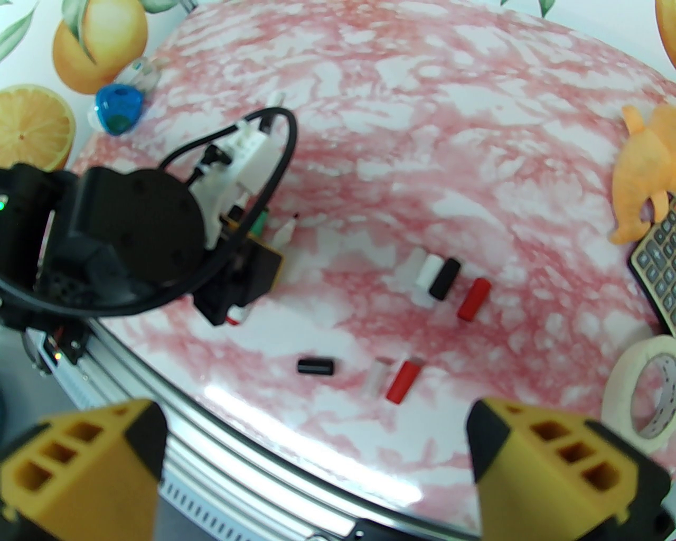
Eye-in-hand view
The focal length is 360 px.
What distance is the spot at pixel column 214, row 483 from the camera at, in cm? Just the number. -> 29.4
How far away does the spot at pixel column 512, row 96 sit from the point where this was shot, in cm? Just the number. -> 34.5
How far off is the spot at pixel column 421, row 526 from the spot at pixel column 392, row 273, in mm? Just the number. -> 246
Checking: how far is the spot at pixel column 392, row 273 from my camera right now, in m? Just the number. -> 0.320
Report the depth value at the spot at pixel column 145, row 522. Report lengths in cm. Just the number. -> 6.6
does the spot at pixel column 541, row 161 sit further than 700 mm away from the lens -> no
